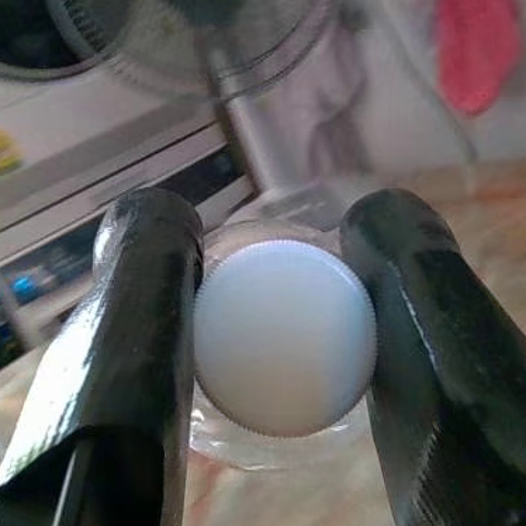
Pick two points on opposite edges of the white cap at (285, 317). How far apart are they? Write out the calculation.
Real size ≈ 2.7 cm
Opposite edges: (285, 239), (285, 436)
Size in pixels = 436 − 239 = 197 px
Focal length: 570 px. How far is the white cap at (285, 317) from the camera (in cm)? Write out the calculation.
Distance from the camera = focal length × real size ÷ size in pixels = 570 × 2.7 ÷ 197 = 7.8 cm
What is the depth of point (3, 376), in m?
0.75
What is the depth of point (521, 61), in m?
0.85
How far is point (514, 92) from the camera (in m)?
0.88
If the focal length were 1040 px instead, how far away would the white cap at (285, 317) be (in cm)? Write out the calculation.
Distance from the camera = focal length × real size ÷ size in pixels = 1040 × 2.7 ÷ 197 = 14.3 cm
